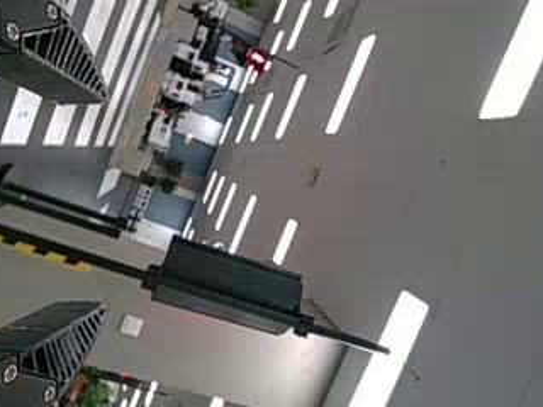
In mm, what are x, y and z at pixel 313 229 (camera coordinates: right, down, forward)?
(431, 280, 3971)

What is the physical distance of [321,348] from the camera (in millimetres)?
2618

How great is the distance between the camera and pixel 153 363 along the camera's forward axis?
231.5 cm

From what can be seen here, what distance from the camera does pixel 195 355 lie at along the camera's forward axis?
2.378 metres

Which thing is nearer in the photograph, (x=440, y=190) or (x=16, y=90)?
(x=16, y=90)

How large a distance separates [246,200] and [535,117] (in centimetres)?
519.6

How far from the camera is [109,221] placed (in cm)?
251.8

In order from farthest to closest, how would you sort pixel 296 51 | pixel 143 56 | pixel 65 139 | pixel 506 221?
pixel 296 51, pixel 143 56, pixel 65 139, pixel 506 221

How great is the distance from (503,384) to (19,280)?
8.404 ft

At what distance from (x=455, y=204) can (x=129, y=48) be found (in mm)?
3958

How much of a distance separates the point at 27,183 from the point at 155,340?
5.369 feet

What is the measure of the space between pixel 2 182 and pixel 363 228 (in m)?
2.680

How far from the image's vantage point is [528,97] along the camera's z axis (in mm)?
2109

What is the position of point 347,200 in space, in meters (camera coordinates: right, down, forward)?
(0.700, -0.025, 3.531)

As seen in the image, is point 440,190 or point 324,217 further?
point 324,217

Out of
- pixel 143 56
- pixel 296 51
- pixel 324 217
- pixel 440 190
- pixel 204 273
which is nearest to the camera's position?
pixel 204 273

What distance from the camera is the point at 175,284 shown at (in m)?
1.596

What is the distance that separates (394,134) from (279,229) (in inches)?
84.74

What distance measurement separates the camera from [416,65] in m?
3.248

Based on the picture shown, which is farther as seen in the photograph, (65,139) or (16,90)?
(65,139)

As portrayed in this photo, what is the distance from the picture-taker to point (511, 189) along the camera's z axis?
200.5cm

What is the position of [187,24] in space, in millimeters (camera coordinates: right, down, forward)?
(-1436, -3057, 6115)

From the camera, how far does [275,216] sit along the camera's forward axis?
5.202 meters
